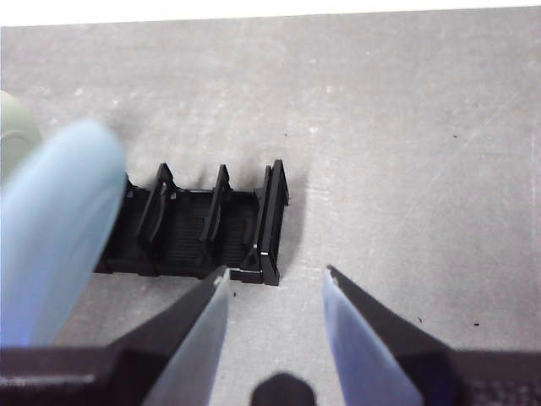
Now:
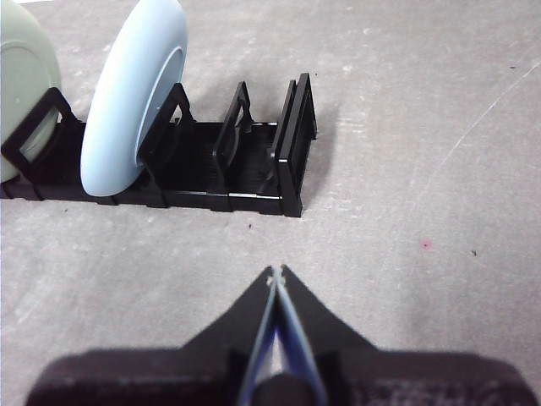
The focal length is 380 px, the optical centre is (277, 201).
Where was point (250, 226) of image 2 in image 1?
[235, 294]
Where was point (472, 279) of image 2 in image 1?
hidden
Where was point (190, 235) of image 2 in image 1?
hidden
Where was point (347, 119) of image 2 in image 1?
[314, 185]
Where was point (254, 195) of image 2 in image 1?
[238, 269]
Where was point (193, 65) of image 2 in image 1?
[170, 118]
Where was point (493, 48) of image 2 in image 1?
[439, 115]
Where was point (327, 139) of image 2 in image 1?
[298, 205]
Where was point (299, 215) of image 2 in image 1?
[277, 283]
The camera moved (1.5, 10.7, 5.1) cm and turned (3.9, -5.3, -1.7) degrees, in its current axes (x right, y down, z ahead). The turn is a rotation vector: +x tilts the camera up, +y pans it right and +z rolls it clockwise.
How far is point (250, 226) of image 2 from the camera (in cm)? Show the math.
In image 1: (235, 294)
Lens distortion: small
Without the rotation = (235, 294) rotated by (-3.9, 5.3, 1.7) degrees = (267, 320)
Parallax in y = 320 - 226 = 94 px
Pixels from centre = 320 - 201 = 119 px
Depth = (focal length * move down - pixels from centre * move ahead) / parallax = (380 * 10.7 - 119 * 5.1) / 94 = (4066 - 606.9) / 94 = 3459.1 / 94 = 36.8 cm
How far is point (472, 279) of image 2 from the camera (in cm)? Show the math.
In image 1: hidden, so can't triangulate
Depth: about 29.7 cm
